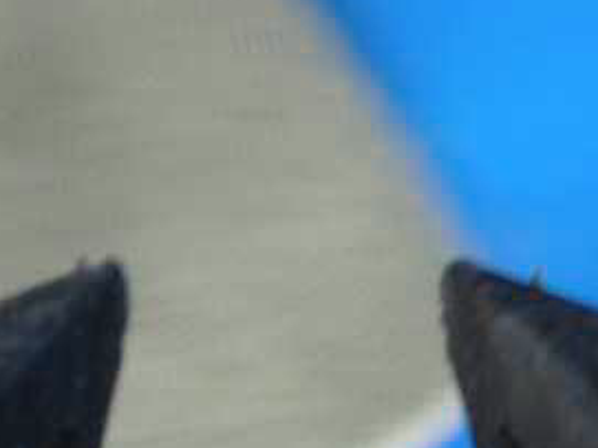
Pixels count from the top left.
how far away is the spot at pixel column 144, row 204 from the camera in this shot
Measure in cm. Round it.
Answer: 26cm
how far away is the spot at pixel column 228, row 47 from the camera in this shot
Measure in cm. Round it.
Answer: 27cm
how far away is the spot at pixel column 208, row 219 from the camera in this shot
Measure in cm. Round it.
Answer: 26cm
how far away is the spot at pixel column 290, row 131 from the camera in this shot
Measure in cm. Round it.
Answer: 27cm
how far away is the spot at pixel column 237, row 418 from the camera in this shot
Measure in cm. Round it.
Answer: 26cm
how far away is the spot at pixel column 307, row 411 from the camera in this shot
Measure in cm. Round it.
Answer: 27cm
